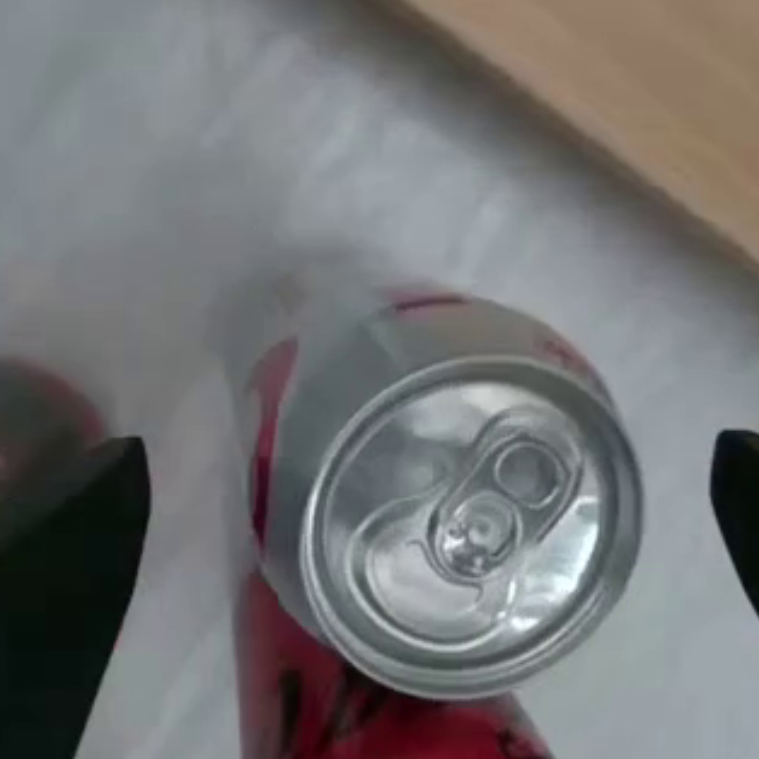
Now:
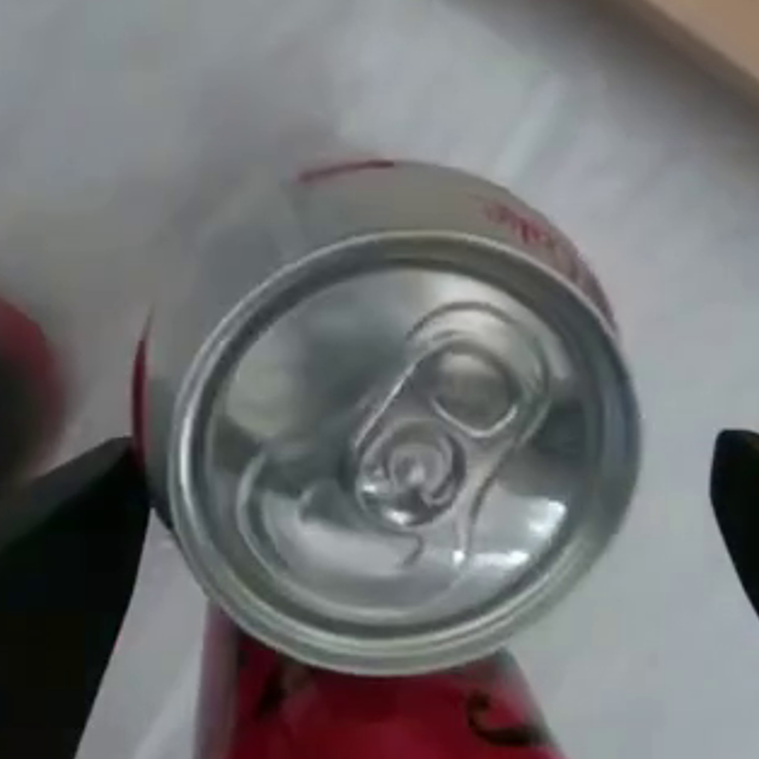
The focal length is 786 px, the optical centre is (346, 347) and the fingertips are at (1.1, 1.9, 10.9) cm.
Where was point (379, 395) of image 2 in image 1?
[459, 476]
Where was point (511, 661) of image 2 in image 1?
[519, 705]
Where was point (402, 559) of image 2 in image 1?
[466, 603]
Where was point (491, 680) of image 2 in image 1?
[511, 718]
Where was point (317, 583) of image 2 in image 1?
[402, 622]
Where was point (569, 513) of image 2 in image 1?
[592, 569]
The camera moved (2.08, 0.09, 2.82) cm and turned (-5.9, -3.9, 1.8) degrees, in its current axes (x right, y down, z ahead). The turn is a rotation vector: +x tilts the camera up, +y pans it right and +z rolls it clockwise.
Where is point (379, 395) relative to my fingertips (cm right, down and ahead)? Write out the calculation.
Same point in image 1: (459, 476)
Lens distortion: small
Without the rotation = (459, 476) rotated by (5.9, 3.9, -1.8) degrees = (515, 391)
Parallax in x = 515 − 379 = 136 px
Pixels from centre = 515 − 346 = 169 px
Depth = (focal length × move right − pixels from centre × move ahead) ÷ parallax = (786 × 2.08 − 169 × 2.82) ÷ 136 = (1634.88 − 476.58) ÷ 136 = 1158.3 ÷ 136 = 8.5 cm
Right of the camera = (x − centre x) × depth ÷ focal length = (379 − 346) × 8.5 ÷ 786 = 0.4 cm
Down from the camera = (y − centre y) × depth ÷ focal length = (395 − 347) × 8.5 ÷ 786 = 0.5 cm
Offset = (right, down, depth) − fingertips = (0.4, 0.5, 8.5) − (1.1, 1.9, 10.9) = (-0.7, -1.4, -2.4) cm
Between the fingers? no
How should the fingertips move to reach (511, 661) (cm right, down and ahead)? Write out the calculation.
Same point in image 1: (519, 705)
Lens distortion: small
Without the rotation = (519, 705) rotated by (5.9, 3.9, -1.8) degrees = (578, 610)
Parallax in x = 578 − 511 = 67 px
Pixels from centre = 578 − 346 = 232 px
Depth = (focal length × move right − pixels from centre × move ahead) ÷ parallax = (786 × 2.08 − 232 × 2.82) ÷ 67 = (1634.88 − 654.24) ÷ 67 = 980.64 ÷ 67 = 14.6 cm
Right of the camera = (x − centre x) × depth ÷ focal length = (511 − 346) × 14.6 ÷ 786 = 3.1 cm
Down from the camera = (y − centre y) × depth ÷ focal length = (661 − 347) × 14.6 ÷ 786 = 5.8 cm
Offset = (right, down, depth) − fingertips = (3.1, 5.8, 14.6) − (1.1, 1.9, 10.9) = (2.0, 3.9, 3.7) cm
Between the fingers? no
